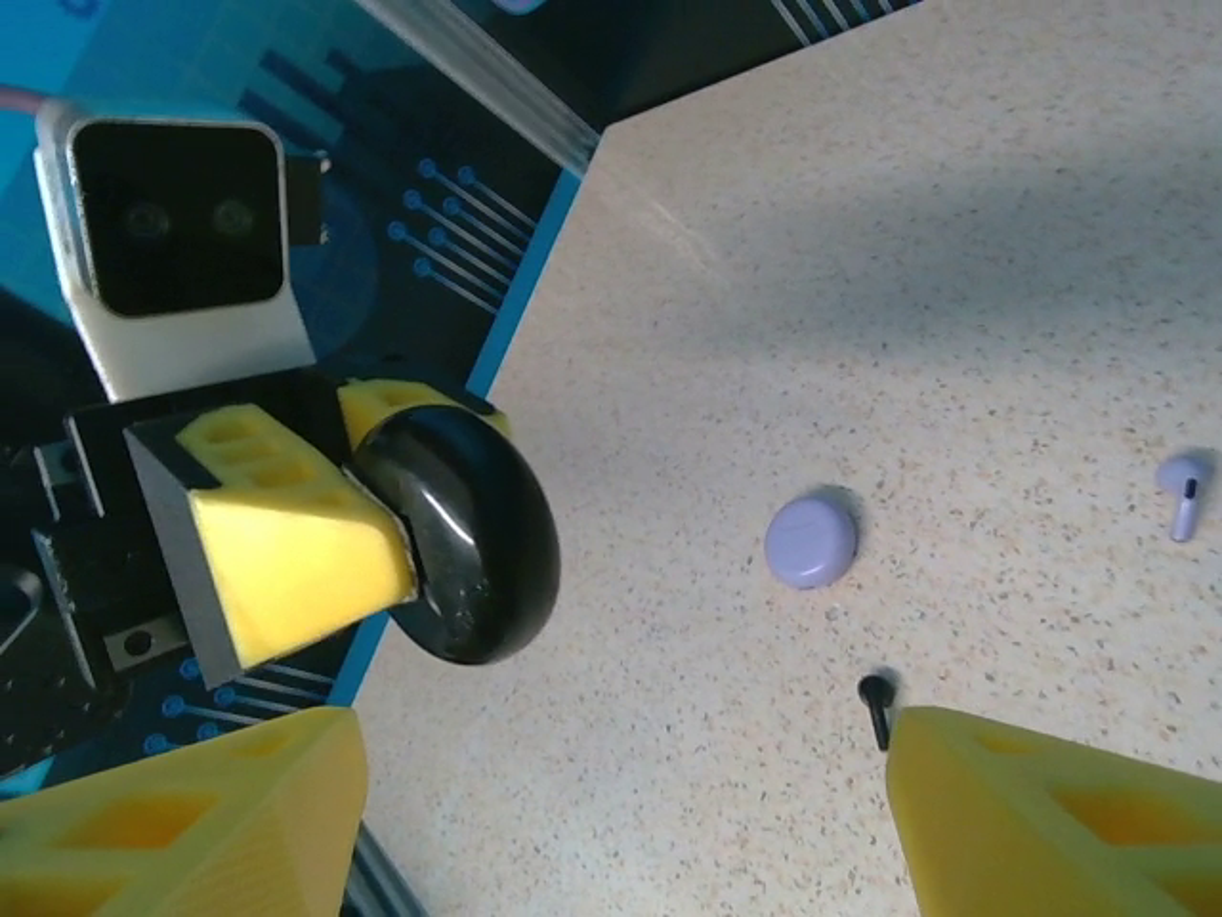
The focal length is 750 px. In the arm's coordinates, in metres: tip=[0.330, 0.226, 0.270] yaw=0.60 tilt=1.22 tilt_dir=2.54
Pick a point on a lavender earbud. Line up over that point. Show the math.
Lavender earbud: at (1184, 491)
Where the gripper would land: (1173, 892)
Error right in the picture ≈ 0.056 m
Error up in the picture ≈ 0.126 m
Picture right, in the arm's axes = (cos(yaw), sin(yaw)) = (cos(0.60), sin(0.60)) = (0.825, 0.565)
Picture up, in the arm's axes = (-sin(yaw), cos(yaw)) = (-0.565, 0.825)
Move = error right * picture right + error up * picture up = 0.056 * (0.825, 0.565) + 0.126 * (-0.565, 0.825) = (-0.025, 0.136) m
Goal = tip + move = (0.330, 0.226) + (-0.025, 0.136) = (0.305, 0.362) m
Distance to move = sqrt((-0.025)^2 + 0.136^2) = 0.138 m
Lined up before moving (within 0.02 m)? 0.138 >= 0.02, so no
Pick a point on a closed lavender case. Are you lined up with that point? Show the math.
Closed lavender case: at (812, 539)
Where the gripper would land: (1173, 892)
Error right in the picture ≈ -0.095 m
Error up in the picture ≈ 0.162 m
Picture right, in the arm's axes = (cos(yaw), sin(yaw)) = (cos(0.60), sin(0.60)) = (0.825, 0.565)
Picture up, in the arm's axes = (-sin(yaw), cos(yaw)) = (-0.565, 0.825)
Move = error right * picture right + error up * picture up = -0.095 * (0.825, 0.565) + 0.162 * (-0.565, 0.825) = (-0.170, 0.080) m
Goal = tip + move = (0.330, 0.226) + (-0.170, 0.080) = (0.160, 0.306) m
Distance to move = sqrt((-0.170)^2 + 0.080^2) = 0.188 m
Lined up (within 0.02 m)? 0.188 >= 0.02, so no
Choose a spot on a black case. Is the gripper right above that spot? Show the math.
Black case: at (468, 535)
Where the gripper would land: (1173, 892)
Error right in the picture ≈ -0.025 m
Error up in the picture ≈ 0.036 m
Picture right, in the arm's axes = (cos(yaw), sin(yaw)) = (cos(0.60), sin(0.60)) = (0.825, 0.565)
Picture up, in the arm's axes = (-sin(yaw), cos(yaw)) = (-0.565, 0.825)
Move = error right * picture right + error up * picture up = -0.025 * (0.825, 0.565) + 0.036 * (-0.565, 0.825) = (-0.041, 0.016) m
Goal = tip + move = (0.330, 0.226) + (-0.041, 0.016) = (0.289, 0.242) m
Distance to move = sqrt((-0.041)^2 + 0.016^2) = 0.044 m
Lined up (within 0.02 m)? 0.044 >= 0.02, so no
